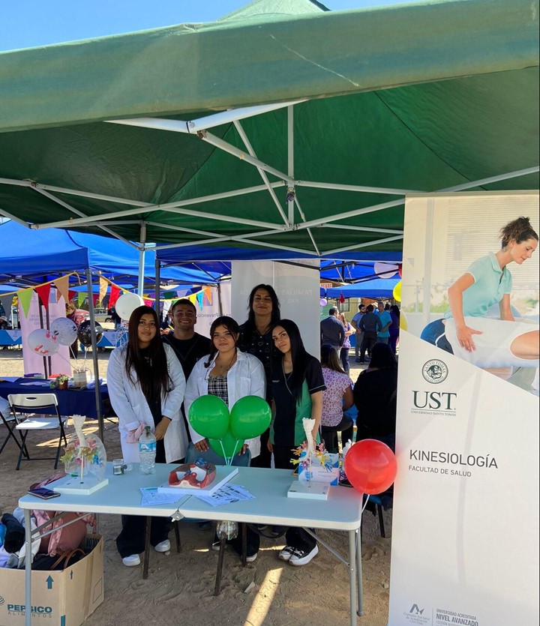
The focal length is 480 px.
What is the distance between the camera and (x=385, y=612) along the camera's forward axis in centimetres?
250

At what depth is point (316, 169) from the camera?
296cm

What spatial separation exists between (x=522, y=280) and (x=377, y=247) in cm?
294

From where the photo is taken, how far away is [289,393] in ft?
9.42

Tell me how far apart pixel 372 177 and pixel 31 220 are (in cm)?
254

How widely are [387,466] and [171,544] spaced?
6.23 ft

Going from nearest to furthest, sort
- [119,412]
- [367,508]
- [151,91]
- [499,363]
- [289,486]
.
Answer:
[151,91]
[499,363]
[289,486]
[119,412]
[367,508]

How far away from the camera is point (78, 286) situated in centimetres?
1327

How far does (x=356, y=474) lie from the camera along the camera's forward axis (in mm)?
2094

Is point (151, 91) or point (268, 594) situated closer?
point (151, 91)

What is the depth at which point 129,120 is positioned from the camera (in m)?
1.50

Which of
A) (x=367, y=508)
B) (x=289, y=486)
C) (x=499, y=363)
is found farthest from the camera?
(x=367, y=508)

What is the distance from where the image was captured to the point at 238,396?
2.87m

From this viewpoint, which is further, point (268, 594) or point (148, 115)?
point (268, 594)

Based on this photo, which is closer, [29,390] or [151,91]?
[151,91]

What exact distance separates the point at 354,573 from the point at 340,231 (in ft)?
9.42

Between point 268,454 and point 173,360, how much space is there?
0.91 m

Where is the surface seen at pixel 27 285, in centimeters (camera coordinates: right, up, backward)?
(-532, 61, -1059)

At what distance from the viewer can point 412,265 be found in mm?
1979

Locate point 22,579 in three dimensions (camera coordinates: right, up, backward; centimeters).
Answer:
(-117, -125, -228)

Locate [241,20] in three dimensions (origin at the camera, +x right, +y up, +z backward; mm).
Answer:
(-77, 797, -1316)

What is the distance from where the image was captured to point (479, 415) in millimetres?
1897

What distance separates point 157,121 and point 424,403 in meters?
1.47
